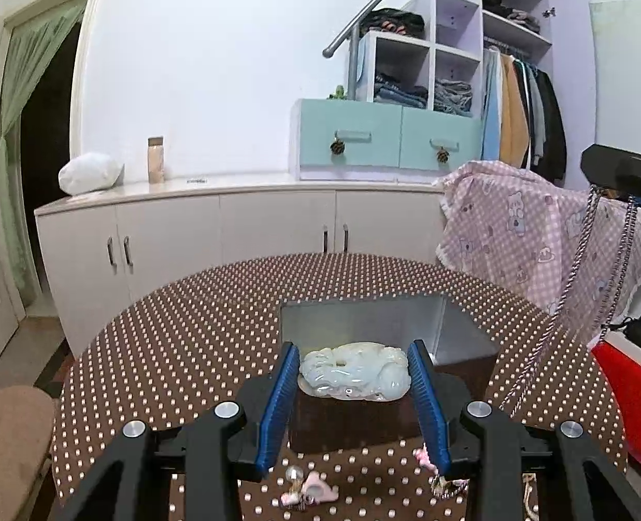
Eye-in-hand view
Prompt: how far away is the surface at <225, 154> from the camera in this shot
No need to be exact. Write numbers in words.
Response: one hundred thirty-three centimetres

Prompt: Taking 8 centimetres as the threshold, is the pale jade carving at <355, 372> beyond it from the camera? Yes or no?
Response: yes

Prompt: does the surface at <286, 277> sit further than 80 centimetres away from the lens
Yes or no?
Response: no

